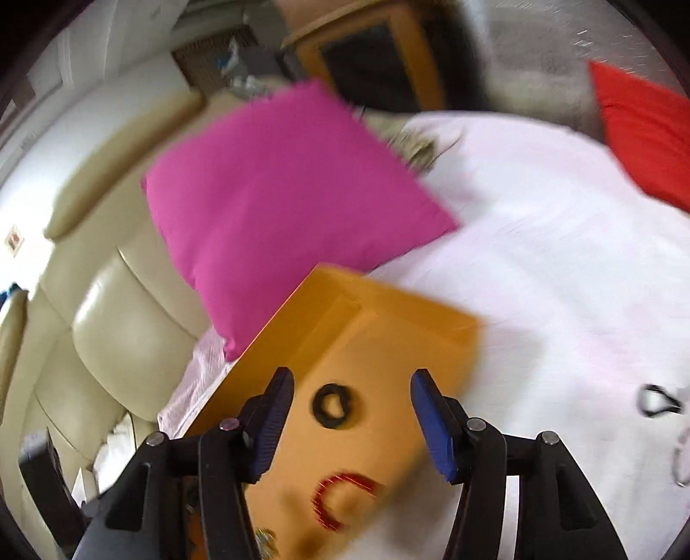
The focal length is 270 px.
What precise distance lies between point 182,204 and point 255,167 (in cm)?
11.0

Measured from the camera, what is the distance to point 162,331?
356 mm

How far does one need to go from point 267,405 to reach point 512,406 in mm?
200

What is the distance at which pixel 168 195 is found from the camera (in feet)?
0.941

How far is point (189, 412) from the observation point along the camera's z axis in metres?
0.334

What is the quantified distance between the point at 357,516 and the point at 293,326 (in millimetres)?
211

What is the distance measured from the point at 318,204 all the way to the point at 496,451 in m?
0.299

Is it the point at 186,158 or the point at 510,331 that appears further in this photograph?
the point at 186,158

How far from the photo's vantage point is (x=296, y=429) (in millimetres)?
244

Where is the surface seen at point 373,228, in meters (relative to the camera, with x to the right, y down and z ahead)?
(0.031, -0.090, 0.318)

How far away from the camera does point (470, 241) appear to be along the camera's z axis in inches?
12.83

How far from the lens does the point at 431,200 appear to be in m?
0.350

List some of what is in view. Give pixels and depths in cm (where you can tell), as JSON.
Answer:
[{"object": "white cloth", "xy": [560, 258], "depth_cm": 24.9}, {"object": "pink cushion", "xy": [280, 189], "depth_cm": 28.9}, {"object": "red cushion", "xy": [642, 125]}, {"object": "orange box", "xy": [453, 340], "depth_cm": 22.7}, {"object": "black hair tie", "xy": [330, 406]}, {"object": "red bead bracelet", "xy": [340, 495]}]

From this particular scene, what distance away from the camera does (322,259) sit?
0.305 meters

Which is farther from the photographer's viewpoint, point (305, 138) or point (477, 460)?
point (305, 138)

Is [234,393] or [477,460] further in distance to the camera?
[234,393]

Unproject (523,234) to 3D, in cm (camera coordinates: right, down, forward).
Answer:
(24.5, -9.4, 30.3)

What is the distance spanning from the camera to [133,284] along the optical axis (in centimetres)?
33.9
